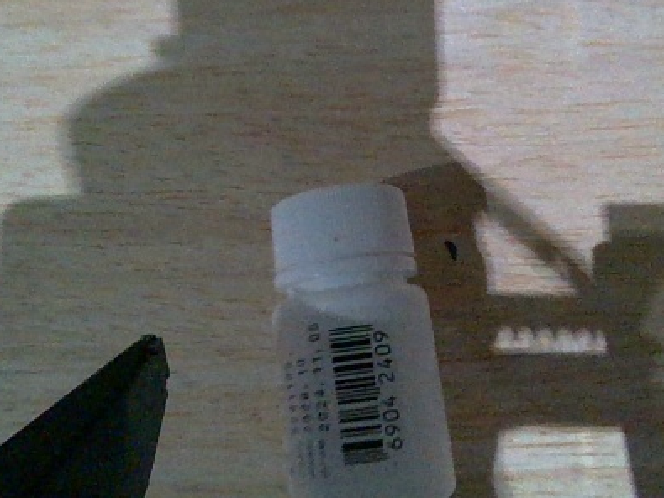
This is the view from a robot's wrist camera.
1. between the point at (412,158) and the point at (121,470) which is further from camera
the point at (412,158)
2. dist the bottle at (355,364) to the point at (636,320)?
68 mm
3. I'm wondering how far the point at (644,37) is from the point at (130,392).
136 mm
4. I need to know which is nearer the camera, the point at (636,320) or the point at (130,392).
the point at (130,392)
5. In terms of distance to the camera, which is greater: the point at (644,37) or the bottle at (355,364)?
the point at (644,37)
6. Estimate the true distance between the point at (387,113) and the point at (291,365).
67 mm
